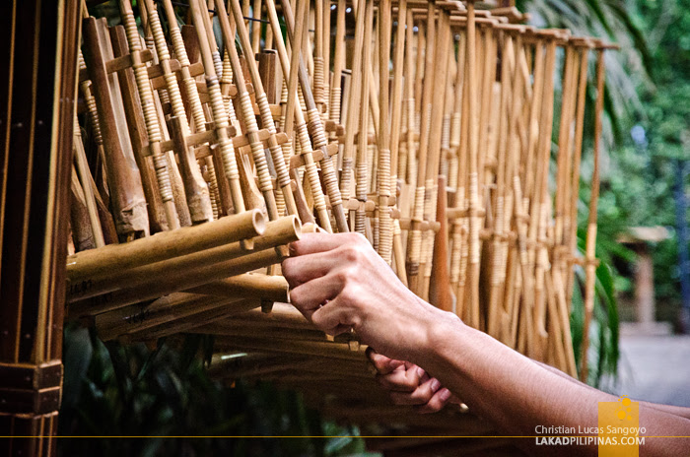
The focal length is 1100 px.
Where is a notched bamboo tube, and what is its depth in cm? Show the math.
Position in the image: (194, 271)
Opposite edges: (70, 312), (299, 235)
Apparent size = √((299 - 70)² + (312 - 235)²) = 242 px
Actual size ≈ 19.0 cm
Depth = focal length · actual size / apparent size = 1100 · 19.0 / 242 = 86.4 cm
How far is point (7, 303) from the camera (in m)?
0.819
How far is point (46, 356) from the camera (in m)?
0.812
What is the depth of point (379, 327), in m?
0.906
